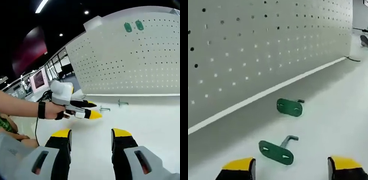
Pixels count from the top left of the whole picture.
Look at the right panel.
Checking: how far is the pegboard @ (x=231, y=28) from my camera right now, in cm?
17.3 cm
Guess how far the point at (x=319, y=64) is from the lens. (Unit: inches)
13.8 in
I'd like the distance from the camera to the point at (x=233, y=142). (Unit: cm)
16.3 cm
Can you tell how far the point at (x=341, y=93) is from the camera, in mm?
242 mm
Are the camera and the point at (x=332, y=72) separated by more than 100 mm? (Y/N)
Y
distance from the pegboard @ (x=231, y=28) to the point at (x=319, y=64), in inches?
10.2 in
